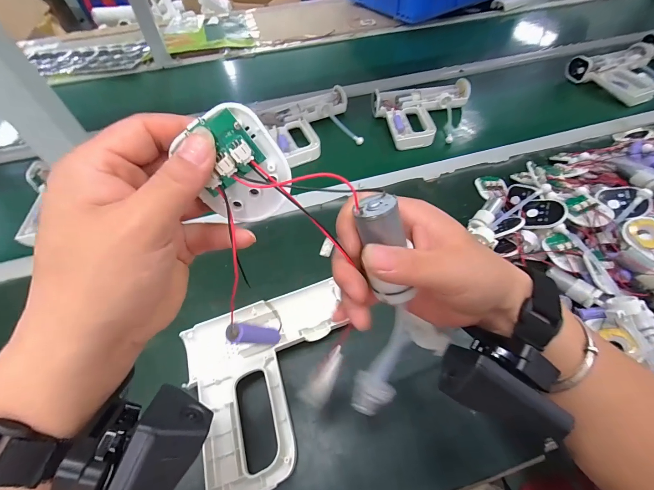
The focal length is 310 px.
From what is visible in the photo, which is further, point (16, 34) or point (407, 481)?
point (16, 34)

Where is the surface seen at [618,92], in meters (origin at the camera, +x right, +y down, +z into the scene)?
(0.654, -0.342, 0.685)

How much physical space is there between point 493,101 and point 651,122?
0.559 meters

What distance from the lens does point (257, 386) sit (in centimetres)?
34.5

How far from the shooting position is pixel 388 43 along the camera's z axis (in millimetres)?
1082

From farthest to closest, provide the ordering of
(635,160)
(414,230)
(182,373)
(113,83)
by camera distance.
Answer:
(113,83)
(635,160)
(182,373)
(414,230)

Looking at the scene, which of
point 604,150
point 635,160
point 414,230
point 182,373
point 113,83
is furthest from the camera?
point 113,83

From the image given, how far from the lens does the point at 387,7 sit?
1.048 metres

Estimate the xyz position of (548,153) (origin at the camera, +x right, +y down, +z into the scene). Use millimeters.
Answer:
(425, -176, 585)

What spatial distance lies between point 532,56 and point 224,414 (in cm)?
123.6

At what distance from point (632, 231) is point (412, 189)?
0.971 ft

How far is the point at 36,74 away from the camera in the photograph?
0.994 feet

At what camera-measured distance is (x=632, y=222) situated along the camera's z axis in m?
0.402

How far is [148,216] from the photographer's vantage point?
0.390 ft

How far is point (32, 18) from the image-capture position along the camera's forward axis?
4.913ft

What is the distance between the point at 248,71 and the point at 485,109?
0.867m

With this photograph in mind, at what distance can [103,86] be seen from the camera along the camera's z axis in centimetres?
87.2

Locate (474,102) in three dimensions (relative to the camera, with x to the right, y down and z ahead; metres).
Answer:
(0.575, -0.559, 1.194)

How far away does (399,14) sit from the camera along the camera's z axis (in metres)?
1.005

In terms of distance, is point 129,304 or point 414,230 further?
point 414,230

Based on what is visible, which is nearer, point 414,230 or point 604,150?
point 414,230

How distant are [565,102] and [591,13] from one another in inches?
38.49

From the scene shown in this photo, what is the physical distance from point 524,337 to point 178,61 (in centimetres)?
107.9
